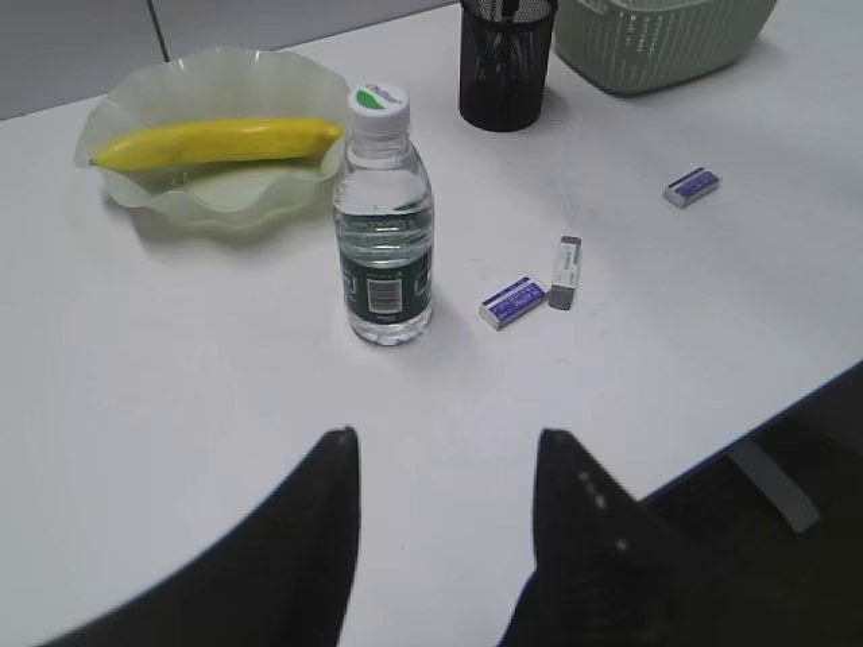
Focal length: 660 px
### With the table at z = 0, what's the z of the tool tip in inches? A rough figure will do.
roughly 9 in

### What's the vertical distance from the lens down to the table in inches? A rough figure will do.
roughly 14 in

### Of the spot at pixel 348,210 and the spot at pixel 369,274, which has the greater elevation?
the spot at pixel 348,210

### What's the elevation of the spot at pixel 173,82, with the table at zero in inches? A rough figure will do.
roughly 2 in

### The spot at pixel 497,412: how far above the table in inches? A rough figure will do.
roughly 0 in

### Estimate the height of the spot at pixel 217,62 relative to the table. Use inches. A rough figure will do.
roughly 2 in

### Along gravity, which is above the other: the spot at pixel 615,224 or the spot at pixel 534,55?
the spot at pixel 534,55

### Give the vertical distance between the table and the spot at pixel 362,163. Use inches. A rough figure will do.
roughly 6 in

